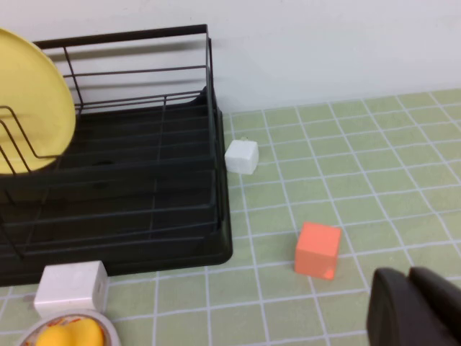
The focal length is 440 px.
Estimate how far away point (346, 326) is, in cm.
38.7
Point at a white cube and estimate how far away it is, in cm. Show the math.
Location: (240, 156)
Edge pixels: (242, 140), (242, 174)
Size in pixels = 174 - 140 = 34 px
Physical size ≈ 4.5 cm
Distance from the camera = focal length · physical size / size in pixels = 440 · 4.5 / 34 = 58.2 cm
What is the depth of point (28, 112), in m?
0.528
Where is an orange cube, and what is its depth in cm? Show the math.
Location: (318, 249)
Edge pixels: (312, 276), (321, 225)
Size in pixels = √((321 - 312)² + (276 - 225)²) = 52 px
Physical size ≈ 5.0 cm
Distance from the camera = focal length · physical size / size in pixels = 440 · 5.0 / 52 = 42.3 cm
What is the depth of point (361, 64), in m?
0.648
